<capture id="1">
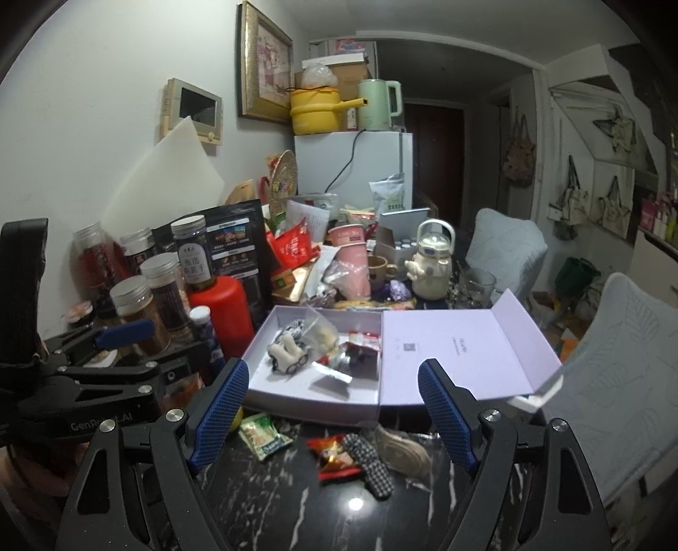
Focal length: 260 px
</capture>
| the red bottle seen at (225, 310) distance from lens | 0.39 m |
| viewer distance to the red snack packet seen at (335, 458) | 0.27 m |
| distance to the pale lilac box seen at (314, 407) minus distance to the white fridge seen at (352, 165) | -0.69 m |
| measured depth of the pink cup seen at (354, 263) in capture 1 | 0.58 m |
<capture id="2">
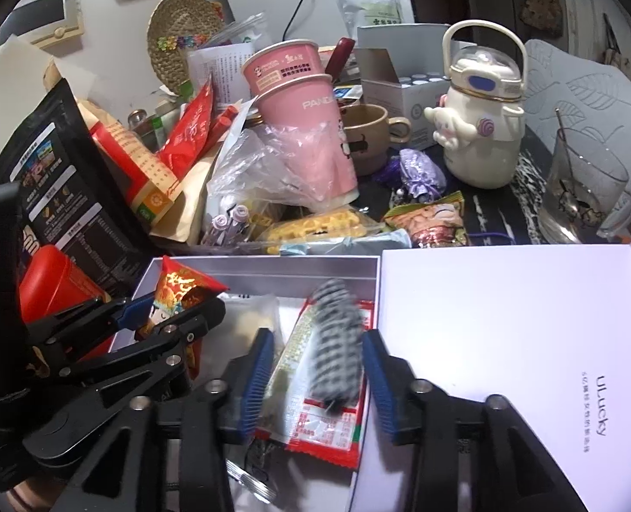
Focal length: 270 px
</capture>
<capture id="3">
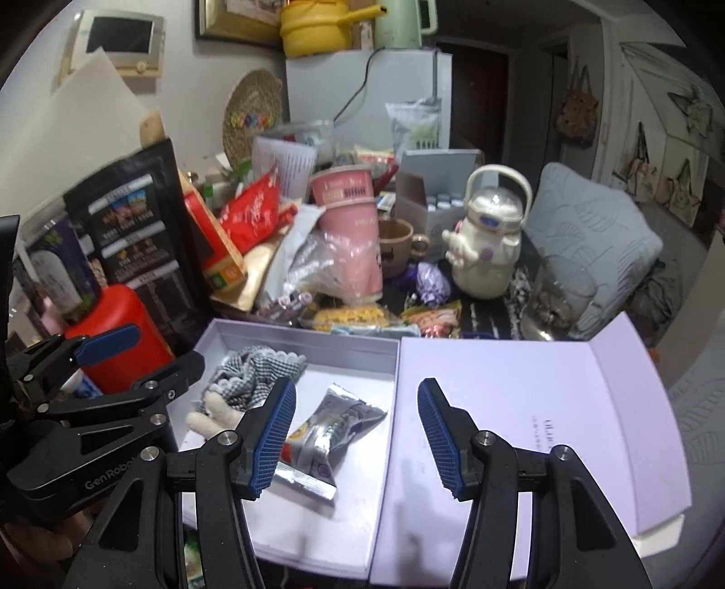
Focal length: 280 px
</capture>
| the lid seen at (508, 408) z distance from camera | 0.20 m |
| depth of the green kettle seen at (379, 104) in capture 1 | 0.88 m |
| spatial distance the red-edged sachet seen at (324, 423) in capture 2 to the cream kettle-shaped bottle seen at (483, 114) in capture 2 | 0.28 m |
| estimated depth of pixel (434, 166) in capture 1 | 3.37 m |
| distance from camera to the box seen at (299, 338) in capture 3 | 0.29 m |
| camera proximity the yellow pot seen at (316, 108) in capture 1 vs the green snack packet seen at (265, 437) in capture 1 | the green snack packet |
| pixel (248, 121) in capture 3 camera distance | 0.43 m |
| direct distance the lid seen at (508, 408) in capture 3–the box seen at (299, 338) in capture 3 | 0.22 m |
